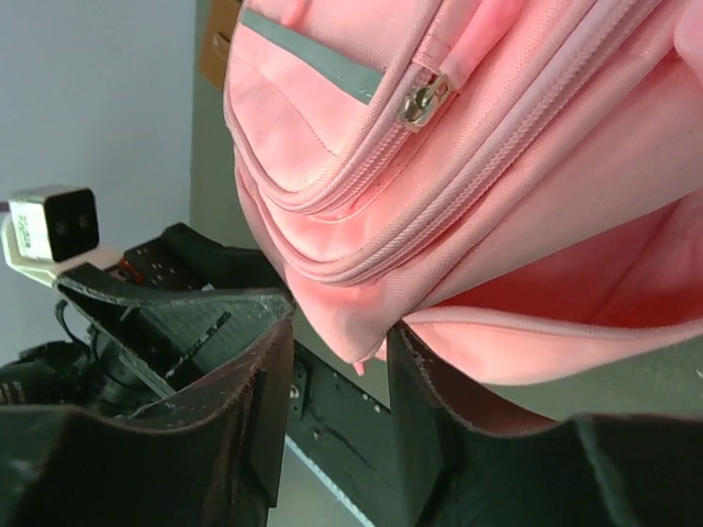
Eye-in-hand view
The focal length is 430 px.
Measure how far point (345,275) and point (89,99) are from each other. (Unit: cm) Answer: around 61.0 centimeters
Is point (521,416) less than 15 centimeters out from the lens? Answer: yes
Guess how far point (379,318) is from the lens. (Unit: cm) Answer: around 14.9 centimeters
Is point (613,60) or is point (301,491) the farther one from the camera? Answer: point (301,491)
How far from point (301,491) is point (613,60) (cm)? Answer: around 51.2 centimeters
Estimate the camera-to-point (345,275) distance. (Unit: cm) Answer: around 15.2 centimeters
